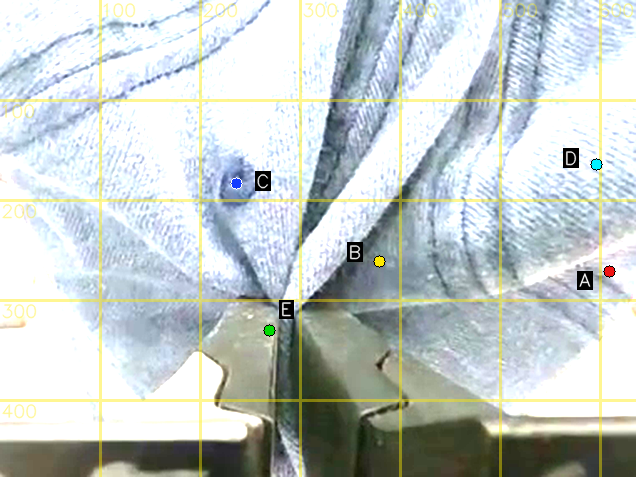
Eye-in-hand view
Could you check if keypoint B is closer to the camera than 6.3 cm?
Nope
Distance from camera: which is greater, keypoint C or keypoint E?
Keypoint C
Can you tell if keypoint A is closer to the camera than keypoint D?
Nope
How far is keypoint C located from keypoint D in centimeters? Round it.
Around 7 cm
